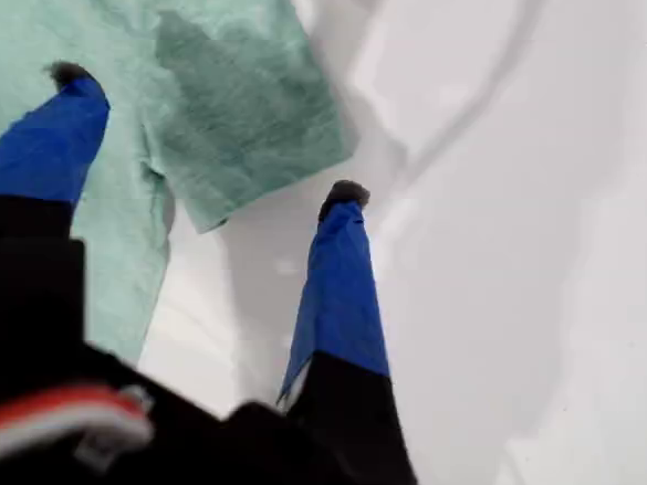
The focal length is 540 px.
> is the surface at (399, 316) behind the surface at (555, 149) depth-wise
True or false?
true
> Estimate the extra distance from the camera to the surface at (174, 355) compared with the surface at (540, 231). I need it in cm.
7 centimeters
> Straight-line distance, the surface at (564, 48) to the surface at (555, 149)? I need it in cm.
4 centimeters
